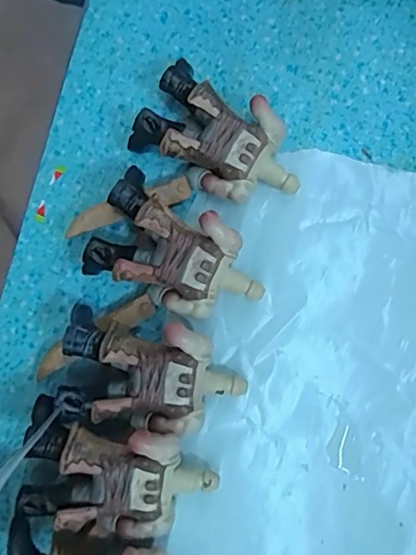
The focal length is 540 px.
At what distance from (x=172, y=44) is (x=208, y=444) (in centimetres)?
14.8

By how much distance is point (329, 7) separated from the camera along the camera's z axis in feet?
0.652

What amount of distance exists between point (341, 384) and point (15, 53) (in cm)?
29.8

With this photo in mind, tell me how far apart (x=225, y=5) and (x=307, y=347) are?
13.5 centimetres

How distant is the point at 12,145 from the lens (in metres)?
0.344

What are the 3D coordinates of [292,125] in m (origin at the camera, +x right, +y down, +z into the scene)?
(0.032, -0.057, 0.197)

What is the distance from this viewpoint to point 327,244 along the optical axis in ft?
0.637

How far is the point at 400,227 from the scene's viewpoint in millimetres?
192

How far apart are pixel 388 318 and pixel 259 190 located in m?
0.066

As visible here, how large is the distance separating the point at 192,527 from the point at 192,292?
79 millimetres

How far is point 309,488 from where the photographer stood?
7.48 inches

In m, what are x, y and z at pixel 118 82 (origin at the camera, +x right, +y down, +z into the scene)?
(-0.034, -0.075, 0.206)

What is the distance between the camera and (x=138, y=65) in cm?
20.6

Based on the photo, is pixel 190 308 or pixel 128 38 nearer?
pixel 190 308

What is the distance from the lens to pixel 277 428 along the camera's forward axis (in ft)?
0.633

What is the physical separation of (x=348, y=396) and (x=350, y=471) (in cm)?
2.5

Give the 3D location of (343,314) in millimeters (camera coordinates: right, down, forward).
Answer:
(49, 13, 192)

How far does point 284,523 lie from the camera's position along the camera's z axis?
190 millimetres

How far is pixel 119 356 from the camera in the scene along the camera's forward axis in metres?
0.180
